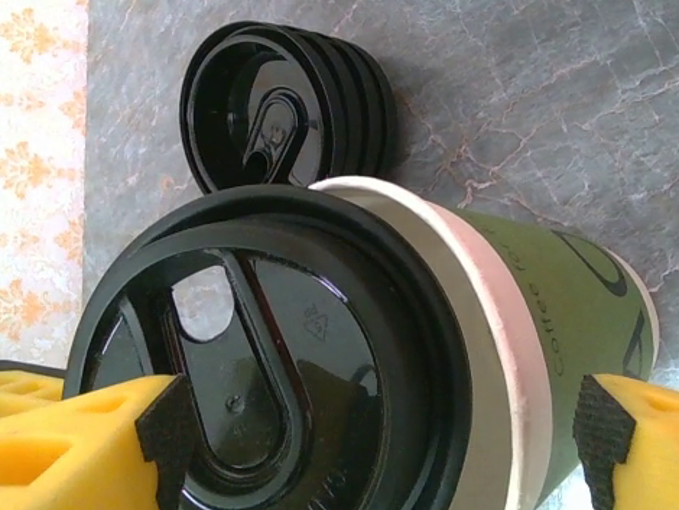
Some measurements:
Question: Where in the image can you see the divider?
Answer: No divider in view, so I can't say.

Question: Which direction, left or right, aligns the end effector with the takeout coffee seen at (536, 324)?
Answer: Right, that's it.

